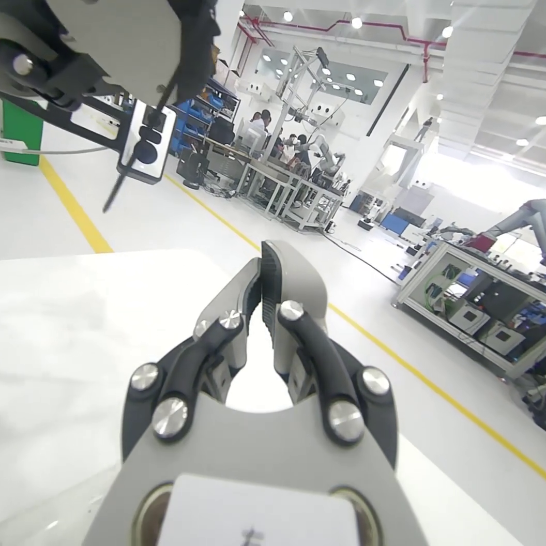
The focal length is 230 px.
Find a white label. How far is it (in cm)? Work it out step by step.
Location: (209, 511)
Edges: (167, 510), (353, 510)
Size in the image = 353 - 167 = 186 px
Physical size ~ 3.4 cm
Depth = focal length * physical size / size in the image = 230 * 3.4 / 186 = 4.2 cm
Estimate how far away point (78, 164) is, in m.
2.371
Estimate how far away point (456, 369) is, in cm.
205.7
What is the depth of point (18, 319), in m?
0.256
